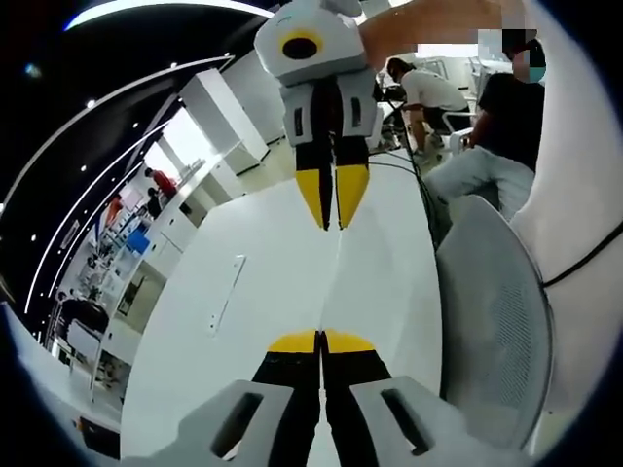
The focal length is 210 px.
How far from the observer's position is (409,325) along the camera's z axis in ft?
1.046

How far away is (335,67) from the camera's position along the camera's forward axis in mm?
119

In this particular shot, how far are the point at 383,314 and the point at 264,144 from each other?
4.762 metres

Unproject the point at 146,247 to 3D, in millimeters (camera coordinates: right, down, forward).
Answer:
(-1980, 153, 1782)

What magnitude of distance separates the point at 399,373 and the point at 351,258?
0.285 m

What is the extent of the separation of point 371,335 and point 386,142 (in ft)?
7.844

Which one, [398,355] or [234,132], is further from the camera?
[234,132]

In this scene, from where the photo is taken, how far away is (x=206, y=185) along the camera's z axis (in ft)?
9.334

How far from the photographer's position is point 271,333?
43.3 centimetres

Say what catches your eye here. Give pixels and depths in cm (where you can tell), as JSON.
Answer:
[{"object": "white table", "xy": [263, 263], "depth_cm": 61.9}, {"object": "grey mesh chair", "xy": [496, 321]}, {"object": "clear zip bag", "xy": [331, 282]}, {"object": "thin narrow strip", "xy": [226, 292], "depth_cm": 60.3}]

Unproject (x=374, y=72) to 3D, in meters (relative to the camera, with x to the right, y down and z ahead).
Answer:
(0.045, -0.127, 0.120)

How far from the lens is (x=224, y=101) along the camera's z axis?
10.935ft

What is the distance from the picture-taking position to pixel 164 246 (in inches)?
75.47

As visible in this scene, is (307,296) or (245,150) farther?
(245,150)

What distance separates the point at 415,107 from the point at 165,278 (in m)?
3.147

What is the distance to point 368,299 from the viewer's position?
1.292 ft

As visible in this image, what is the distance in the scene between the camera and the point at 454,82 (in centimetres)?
267.1

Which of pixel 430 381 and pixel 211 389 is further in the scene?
pixel 211 389
